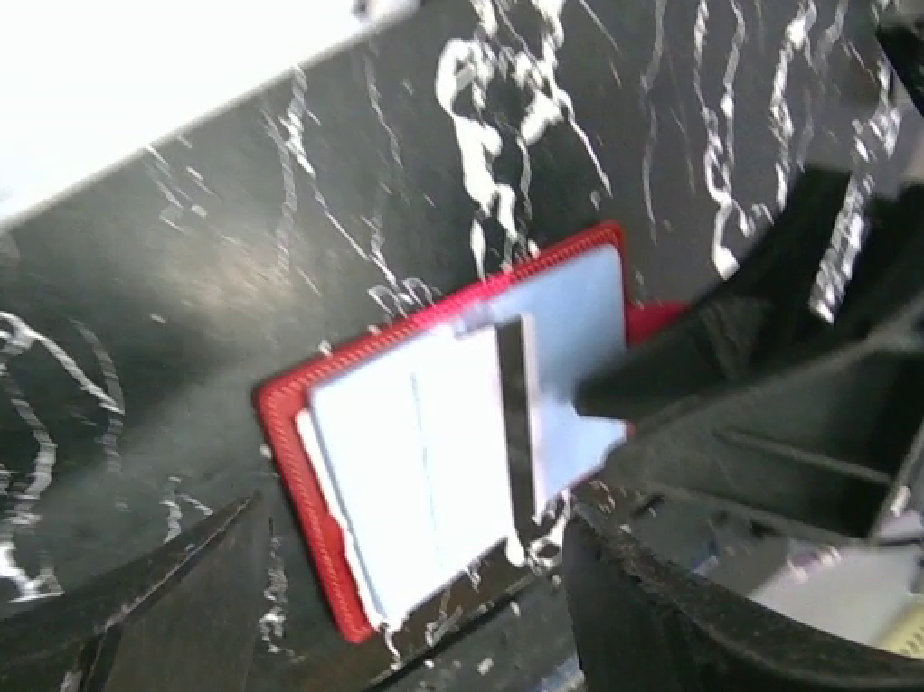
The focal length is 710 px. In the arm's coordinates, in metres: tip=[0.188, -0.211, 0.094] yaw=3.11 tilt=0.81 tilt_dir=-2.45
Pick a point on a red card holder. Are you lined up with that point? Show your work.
Red card holder: pixel (299, 425)
Where the gripper would land if lowered vertically: (255, 410)
Gap right in the image ≈ 0.011 m
Gap up in the image ≈ -0.006 m
Image right, in the arm's axes = (cos(yaw), sin(yaw)) = (cos(3.11), sin(3.11)) = (-1.000, 0.032)
Image up, in the arm's axes = (-sin(yaw), cos(yaw)) = (-0.032, -1.000)
Move = gap right × image right + gap up × image up = 0.011 × (-1.000, 0.032) + (-0.006) × (-0.032, -1.000) = (-0.011, 0.006) m
Target = tip + move = (0.188, -0.211) + (-0.011, 0.006) = (0.177, -0.205) m
Length of the move = √((-0.011)² + 0.006²) = 0.013 m
Lined up (within 0.02 m)? 0.013 < 0.02, so yes
